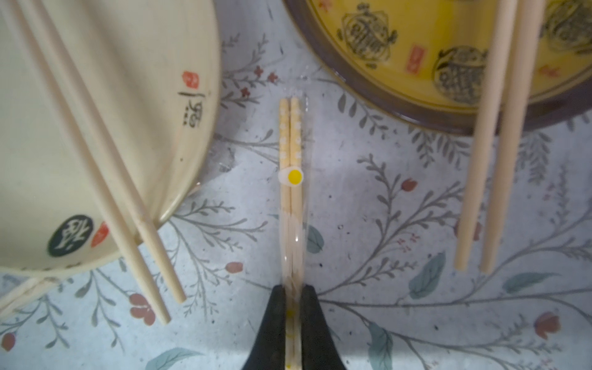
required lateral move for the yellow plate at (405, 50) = right
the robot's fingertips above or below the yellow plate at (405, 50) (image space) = below
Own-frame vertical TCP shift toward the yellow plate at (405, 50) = up
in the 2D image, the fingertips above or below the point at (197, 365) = above
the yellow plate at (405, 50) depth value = 82mm
